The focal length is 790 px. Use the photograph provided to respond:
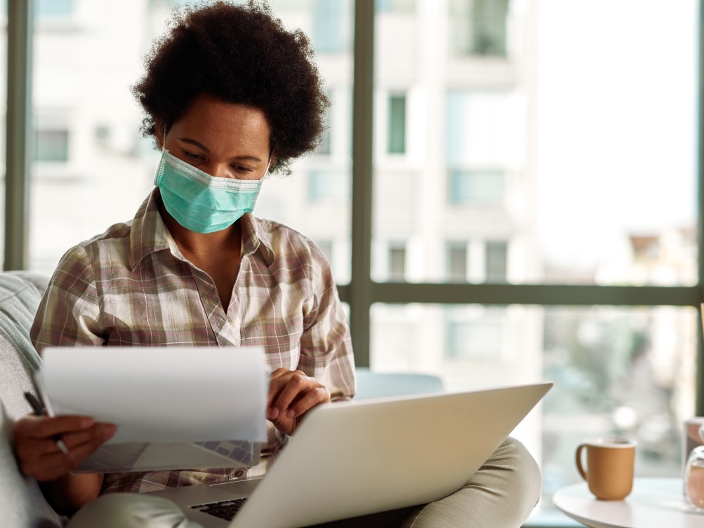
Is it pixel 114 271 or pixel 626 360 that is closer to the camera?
pixel 114 271

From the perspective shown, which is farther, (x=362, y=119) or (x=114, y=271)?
(x=362, y=119)

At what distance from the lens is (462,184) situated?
8.30ft

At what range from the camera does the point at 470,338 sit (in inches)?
99.4

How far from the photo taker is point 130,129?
2.54 m

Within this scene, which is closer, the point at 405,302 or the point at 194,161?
the point at 194,161

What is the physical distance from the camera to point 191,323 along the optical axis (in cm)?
134

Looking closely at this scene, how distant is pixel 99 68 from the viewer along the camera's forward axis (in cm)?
254

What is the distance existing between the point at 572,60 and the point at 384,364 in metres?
1.15

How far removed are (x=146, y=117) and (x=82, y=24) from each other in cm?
122

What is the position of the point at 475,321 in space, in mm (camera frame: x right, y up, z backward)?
(396, -183, -2515)

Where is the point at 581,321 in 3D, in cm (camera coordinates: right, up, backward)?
(73, -18, -248)

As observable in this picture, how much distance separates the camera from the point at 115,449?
39.2 inches

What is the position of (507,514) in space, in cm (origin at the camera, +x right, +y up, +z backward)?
(24, -39, -121)

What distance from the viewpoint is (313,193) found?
2.51 meters

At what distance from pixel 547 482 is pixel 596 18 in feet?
4.93

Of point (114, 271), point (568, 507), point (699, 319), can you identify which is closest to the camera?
point (114, 271)

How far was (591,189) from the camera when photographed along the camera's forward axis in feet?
8.24

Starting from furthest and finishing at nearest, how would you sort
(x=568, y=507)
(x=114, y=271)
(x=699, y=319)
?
1. (x=699, y=319)
2. (x=568, y=507)
3. (x=114, y=271)

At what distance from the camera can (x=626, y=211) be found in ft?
8.24

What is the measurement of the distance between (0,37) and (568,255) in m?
1.96

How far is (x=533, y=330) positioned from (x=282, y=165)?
120cm

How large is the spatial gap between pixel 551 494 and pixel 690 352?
635mm
